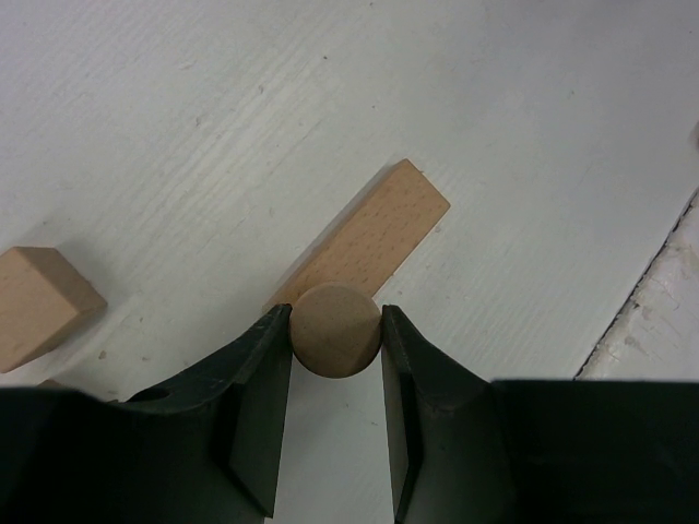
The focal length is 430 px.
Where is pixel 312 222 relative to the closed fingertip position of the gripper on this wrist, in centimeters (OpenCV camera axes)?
(-1.1, -4.4, 4.2)

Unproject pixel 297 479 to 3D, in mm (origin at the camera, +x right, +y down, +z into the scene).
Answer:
(-26, 95, 188)

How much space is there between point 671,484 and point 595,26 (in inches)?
10.57

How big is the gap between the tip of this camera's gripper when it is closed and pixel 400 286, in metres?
0.061

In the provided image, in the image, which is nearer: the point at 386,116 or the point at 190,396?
the point at 190,396

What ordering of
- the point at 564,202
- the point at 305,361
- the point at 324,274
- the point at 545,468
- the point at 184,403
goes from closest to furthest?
the point at 545,468, the point at 184,403, the point at 305,361, the point at 324,274, the point at 564,202

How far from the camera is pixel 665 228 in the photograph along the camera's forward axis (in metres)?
0.242

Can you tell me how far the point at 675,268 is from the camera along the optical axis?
23.5 centimetres

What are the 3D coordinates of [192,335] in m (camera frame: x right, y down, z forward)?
(-0.068, 0.029, 0.177)

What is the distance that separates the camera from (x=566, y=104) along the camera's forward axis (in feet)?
0.733

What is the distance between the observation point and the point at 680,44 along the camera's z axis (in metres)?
0.242

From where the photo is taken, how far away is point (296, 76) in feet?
0.615

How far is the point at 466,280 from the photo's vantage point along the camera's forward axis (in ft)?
0.687

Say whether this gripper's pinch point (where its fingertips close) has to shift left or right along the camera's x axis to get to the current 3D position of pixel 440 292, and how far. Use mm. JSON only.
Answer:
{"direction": "right", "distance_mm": 49}

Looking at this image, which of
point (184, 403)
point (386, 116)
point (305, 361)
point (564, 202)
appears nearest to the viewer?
point (184, 403)

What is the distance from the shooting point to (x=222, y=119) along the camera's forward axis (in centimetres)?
18.0

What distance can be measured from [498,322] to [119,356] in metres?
0.173

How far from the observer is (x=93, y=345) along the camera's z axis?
167 mm

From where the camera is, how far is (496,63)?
0.213m

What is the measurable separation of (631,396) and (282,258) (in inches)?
6.42

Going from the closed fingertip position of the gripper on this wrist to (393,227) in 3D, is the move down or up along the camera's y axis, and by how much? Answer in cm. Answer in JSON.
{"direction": "up", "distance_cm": 4.1}

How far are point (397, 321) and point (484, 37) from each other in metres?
0.165

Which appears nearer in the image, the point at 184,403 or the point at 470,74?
the point at 184,403

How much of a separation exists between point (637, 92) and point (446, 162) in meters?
0.126

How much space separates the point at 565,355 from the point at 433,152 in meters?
0.128

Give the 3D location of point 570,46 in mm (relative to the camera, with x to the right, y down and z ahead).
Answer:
(114, -117, 224)

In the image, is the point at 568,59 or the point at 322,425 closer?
the point at 322,425
